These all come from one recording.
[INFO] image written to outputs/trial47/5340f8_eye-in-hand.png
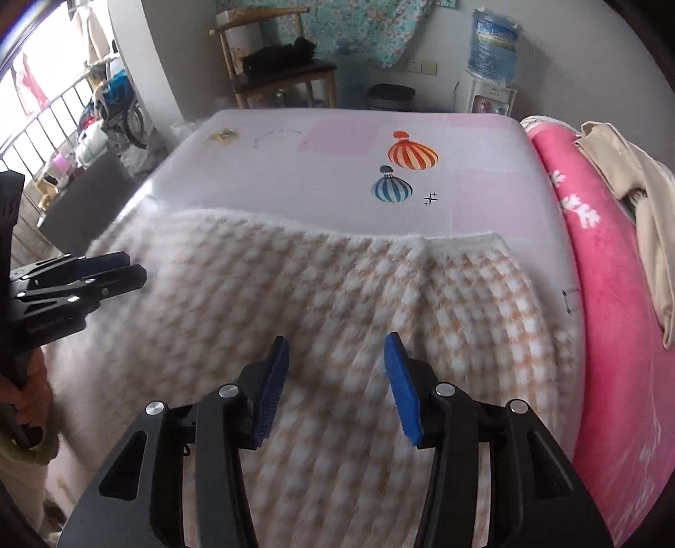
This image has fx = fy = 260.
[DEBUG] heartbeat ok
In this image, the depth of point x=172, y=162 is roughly 338 millimetres.
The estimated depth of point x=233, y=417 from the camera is 68 millimetres.
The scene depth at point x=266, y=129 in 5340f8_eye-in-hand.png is 348 millimetres.
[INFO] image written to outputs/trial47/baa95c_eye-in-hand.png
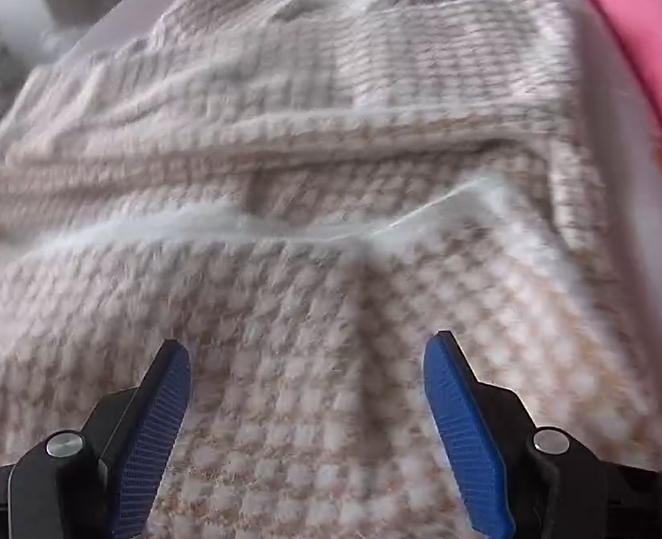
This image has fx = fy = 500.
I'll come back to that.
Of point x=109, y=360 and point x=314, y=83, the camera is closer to point x=109, y=360.
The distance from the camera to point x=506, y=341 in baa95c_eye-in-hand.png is 171 millimetres.
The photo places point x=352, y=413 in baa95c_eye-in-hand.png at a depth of 167 millimetres.
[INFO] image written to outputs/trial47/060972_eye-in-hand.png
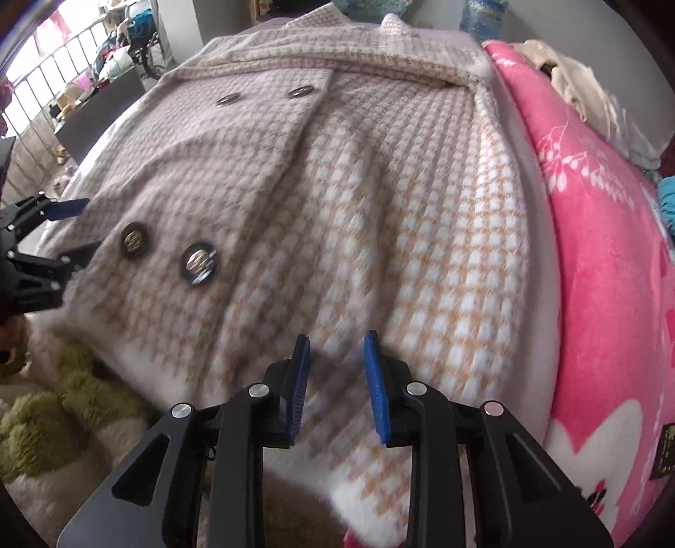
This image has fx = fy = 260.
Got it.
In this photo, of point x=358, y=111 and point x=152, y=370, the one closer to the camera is point x=152, y=370.
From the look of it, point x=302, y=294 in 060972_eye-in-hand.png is 139 millimetres from the camera.
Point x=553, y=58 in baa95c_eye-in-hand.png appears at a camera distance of 256 millimetres.
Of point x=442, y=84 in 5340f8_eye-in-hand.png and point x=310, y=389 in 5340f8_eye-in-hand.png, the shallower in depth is point x=310, y=389 in 5340f8_eye-in-hand.png.
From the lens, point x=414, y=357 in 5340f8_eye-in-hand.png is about 117 millimetres away.
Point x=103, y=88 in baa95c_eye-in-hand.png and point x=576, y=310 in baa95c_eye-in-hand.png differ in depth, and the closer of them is point x=576, y=310 in baa95c_eye-in-hand.png.
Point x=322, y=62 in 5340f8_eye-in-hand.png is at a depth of 780 millimetres.
